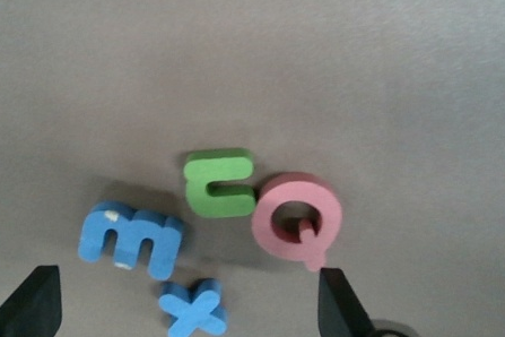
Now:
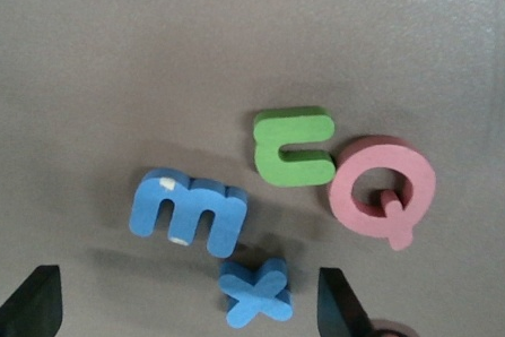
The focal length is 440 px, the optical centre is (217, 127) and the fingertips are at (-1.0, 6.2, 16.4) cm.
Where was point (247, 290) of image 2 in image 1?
[185, 308]
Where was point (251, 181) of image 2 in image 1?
[185, 212]
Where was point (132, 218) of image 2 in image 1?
[81, 246]
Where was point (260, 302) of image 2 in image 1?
[197, 319]
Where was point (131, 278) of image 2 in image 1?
[83, 299]
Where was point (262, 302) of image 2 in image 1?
[199, 319]
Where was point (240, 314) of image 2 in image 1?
[179, 330]
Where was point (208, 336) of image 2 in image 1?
out of view
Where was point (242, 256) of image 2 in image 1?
[180, 277]
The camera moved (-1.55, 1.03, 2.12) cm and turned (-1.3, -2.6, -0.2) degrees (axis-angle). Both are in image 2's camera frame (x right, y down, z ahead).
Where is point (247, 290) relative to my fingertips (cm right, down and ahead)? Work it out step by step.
In image 1: (185, 308)
Lens distortion: small
Corrected for the turn = (185, 308) rotated by (1.3, 2.6, 0.2) degrees = (205, 296)
Parallax in x = 205 − 247 = -42 px
Pixels from centre = 205 − 217 = -12 px
Depth = (focal length × move right − pixels from centre × move ahead) ÷ parallax = (440 × (-1.55) − (-12) × 2.12) ÷ (-42) = (-682 − (-25.44)) ÷ (-42) = -656.56 ÷ (-42) = 15.6 cm
Right of the camera = (x − centre x) × depth ÷ focal length = (247 − 217) × 15.6 ÷ 440 = 1.1 cm
Down from the camera = (y − centre y) × depth ÷ focal length = (290 − 127) × 15.6 ÷ 440 = 5.8 cm
Offset = (right, down, depth) − fingertips = (1.1, 5.8, 15.6) − (-1.0, 6.2, 16.4) = (2.1, -0.4, -0.8) cm
Between the fingers? maybe
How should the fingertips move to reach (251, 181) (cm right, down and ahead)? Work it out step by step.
In image 1: (185, 212)
Lens distortion: small
Corrected for the turn = (185, 212) rotated by (1.3, 2.6, 0.2) degrees = (205, 201)
Parallax in x = 205 − 251 = -46 px
Pixels from centre = 205 − 217 = -12 px
Depth = (focal length × move right − pixels from centre × move ahead) ÷ parallax = (440 × (-1.55) − (-12) × 2.12) ÷ (-46) = (-682 − (-25.44)) ÷ (-46) = -656.56 ÷ (-46) = 14.3 cm
Right of the camera = (x − centre x) × depth ÷ focal length = (251 − 217) × 14.3 ÷ 440 = 1.1 cm
Down from the camera = (y − centre y) × depth ÷ focal length = (181 − 127) × 14.3 ÷ 440 = 1.8 cm
Offset = (right, down, depth) − fingertips = (1.1, 1.8, 14.3) − (-1.0, 6.2, 16.4) = (2.1, -4.4, -2.1) cm
Between the fingers? no
